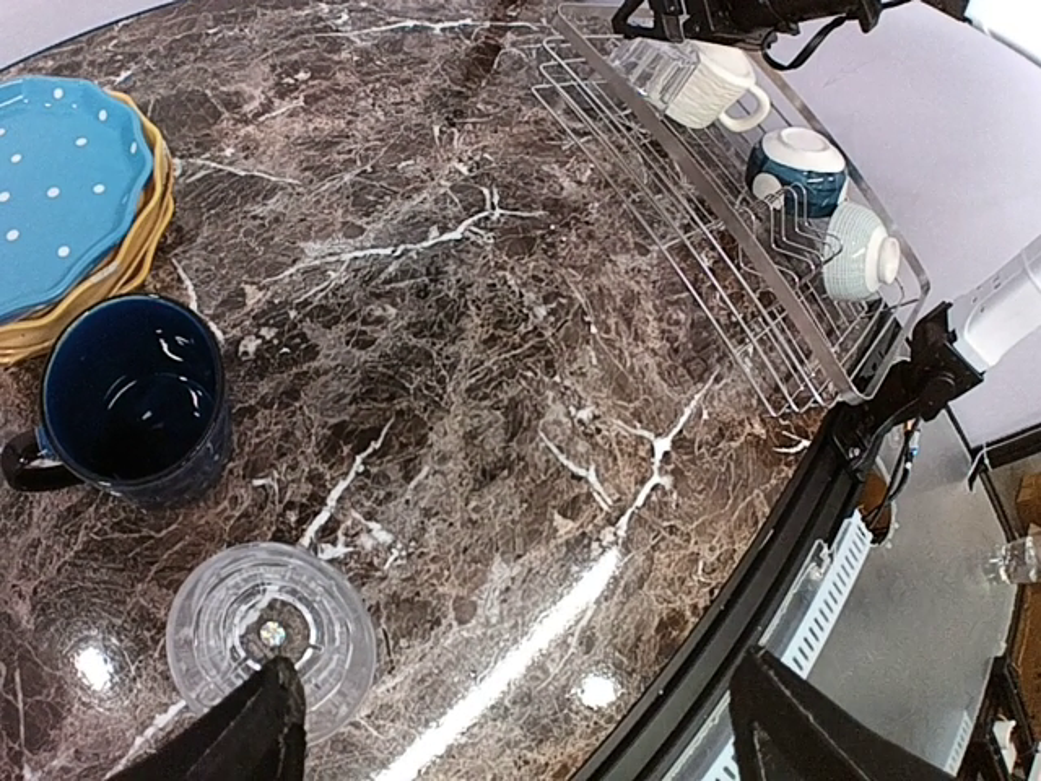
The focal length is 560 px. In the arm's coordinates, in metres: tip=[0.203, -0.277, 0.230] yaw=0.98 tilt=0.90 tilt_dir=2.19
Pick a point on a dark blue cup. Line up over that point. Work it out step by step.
Dark blue cup: pixel (135, 427)
Where the gripper would land: (356, 640)
Offset right in the picture ~ -0.136 m
Offset up in the picture ~ 0.102 m
Picture right, in the arm's axes = (cos(yaw), sin(yaw)) = (cos(0.98), sin(0.98)) = (0.557, 0.830)
Picture up, in the arm's axes = (-sin(yaw), cos(yaw)) = (-0.830, 0.557)
Move = offset right * picture right + offset up * picture up = -0.136 * (0.557, 0.830) + 0.102 * (-0.830, 0.557) = (-0.160, -0.056) m
Target = tip + move = (0.203, -0.277) + (-0.160, -0.056) = (0.043, -0.333) m
Length of the move = sqrt((-0.160)**2 + (-0.056)**2) = 0.170 m
Lined up to begin with (within 0.02 m)? 0.170 >= 0.02, so no
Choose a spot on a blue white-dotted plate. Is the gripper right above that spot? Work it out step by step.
Blue white-dotted plate: pixel (74, 150)
Where the gripper would land: (356, 640)
Offset right in the picture ~ -0.219 m
Offset up in the picture ~ 0.249 m
Picture right, in the arm's axes = (cos(yaw), sin(yaw)) = (cos(0.98), sin(0.98)) = (0.557, 0.830)
Picture up, in the arm's axes = (-sin(yaw), cos(yaw)) = (-0.830, 0.557)
Move = offset right * picture right + offset up * picture up = -0.219 * (0.557, 0.830) + 0.249 * (-0.830, 0.557) = (-0.329, -0.043) m
Target = tip + move = (0.203, -0.277) + (-0.329, -0.043) = (-0.126, -0.320) m
Length of the move = sqrt((-0.329)**2 + (-0.043)**2) = 0.332 m
Lined up (within 0.02 m)? 0.332 >= 0.02, so no
